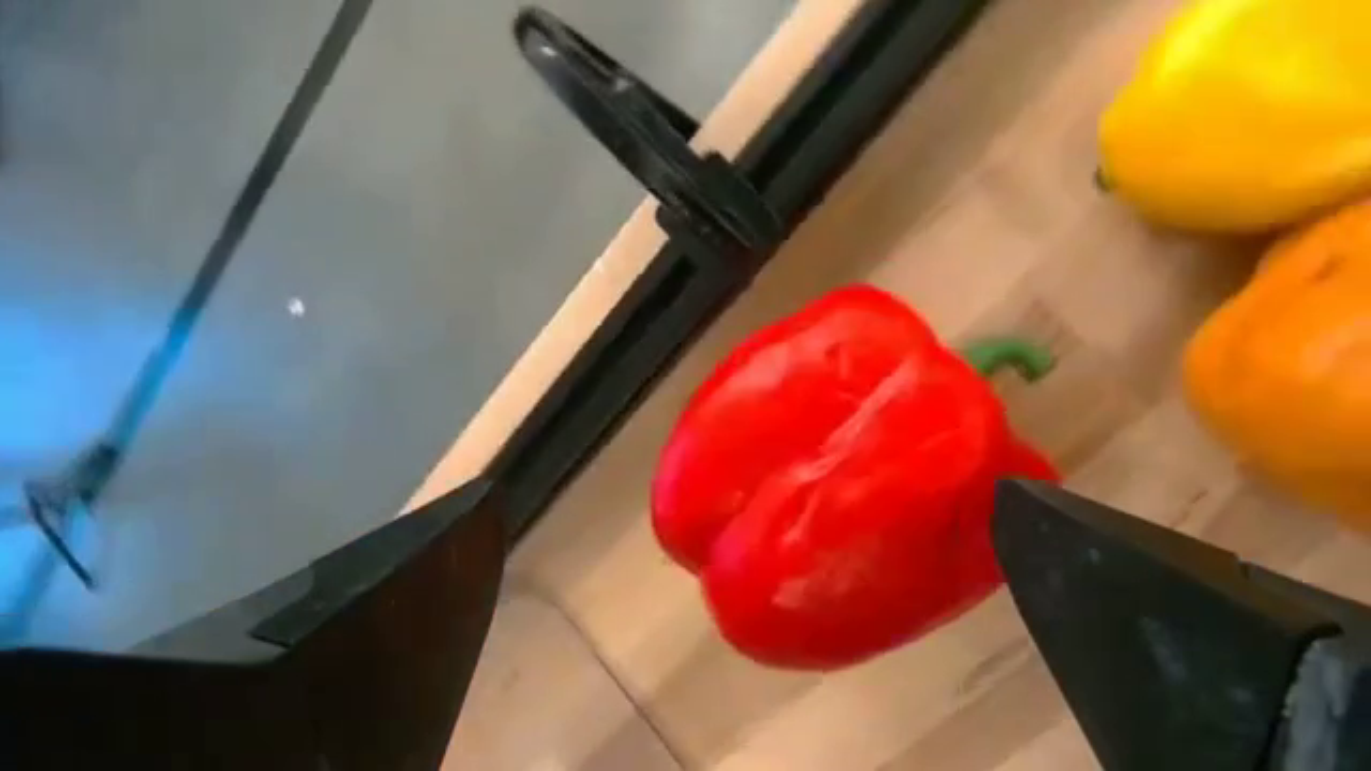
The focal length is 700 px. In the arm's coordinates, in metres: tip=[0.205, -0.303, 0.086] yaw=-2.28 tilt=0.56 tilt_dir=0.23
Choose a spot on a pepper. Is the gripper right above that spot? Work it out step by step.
Pepper: pixel (825, 482)
Going straight down, the gripper lands at: (819, 481)
Offset right in the picture ≈ 0.001 m
Offset up in the picture ≈ 0.000 m
Picture right, in the arm's axes = (cos(yaw), sin(yaw)) = (cos(-2.28), sin(-2.28)) = (-0.651, -0.759)
Picture up, in the arm's axes = (-sin(yaw), cos(yaw)) = (0.759, -0.651)
Move = offset right · picture right + offset up · picture up = 0.001 · (-0.651, -0.759) + 0.000 · (0.759, -0.651) = (-0.001, -0.001) m
New position = tip + move = (0.205, -0.303) + (-0.001, -0.001) = (0.204, -0.304) m
Length of the move = √((-0.001)² + (-0.001)²) = 0.001 m
Lined up (within 0.02 m)? 0.001 < 0.02, so yes
